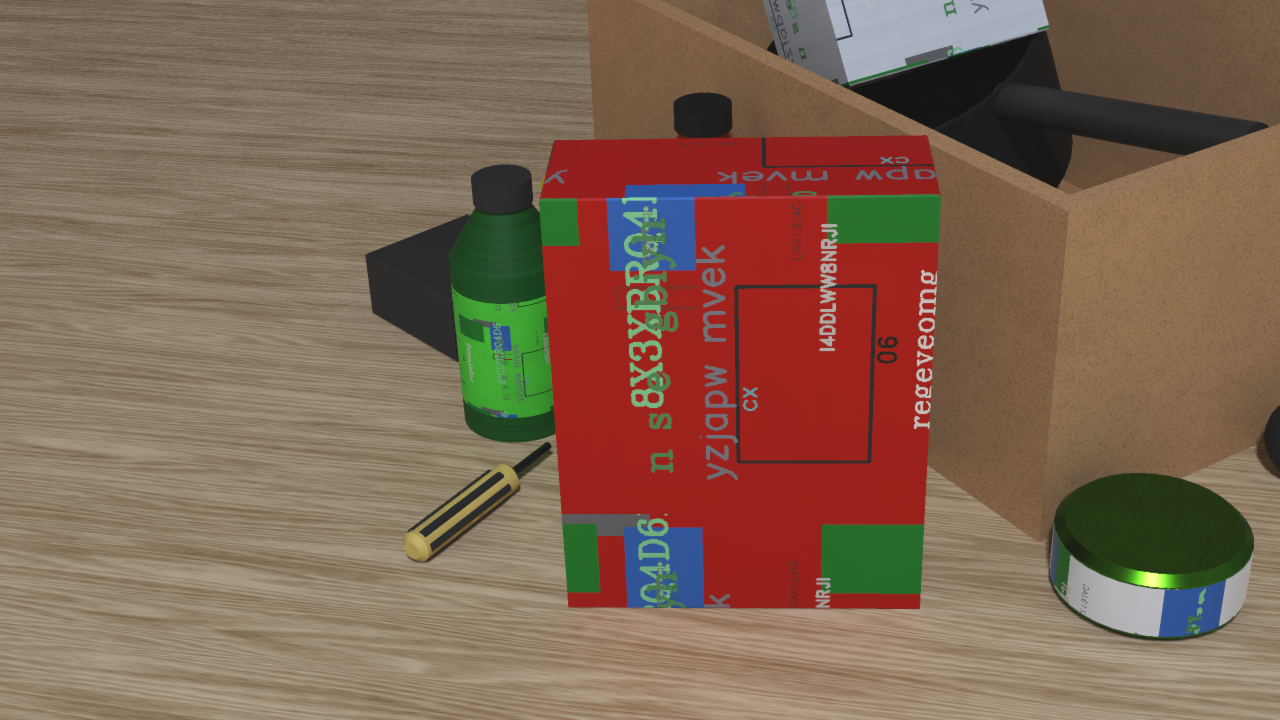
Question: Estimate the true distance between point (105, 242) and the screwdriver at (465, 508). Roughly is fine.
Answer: 43 cm.

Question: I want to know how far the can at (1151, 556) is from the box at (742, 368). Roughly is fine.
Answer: 20 cm.

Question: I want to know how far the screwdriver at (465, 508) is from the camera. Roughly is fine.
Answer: 85 cm.

